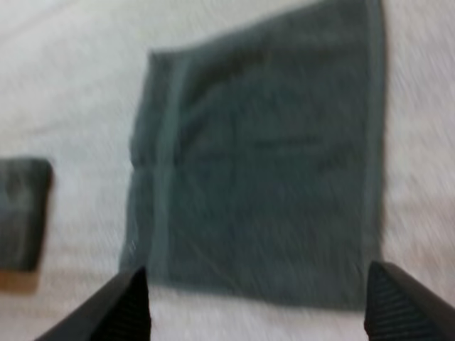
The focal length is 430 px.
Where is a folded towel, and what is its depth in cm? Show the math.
Pixel: (22, 212)
Endpoints: (25, 158), (25, 270)
Size in the image = 270 − 158 = 112 px
Real size ≈ 14.7 cm
Depth = focal length × real size / size in the image = 430 × 14.7 / 112 = 56.4 cm
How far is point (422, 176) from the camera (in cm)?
34.0
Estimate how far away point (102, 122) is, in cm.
56.5
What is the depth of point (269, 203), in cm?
40.3
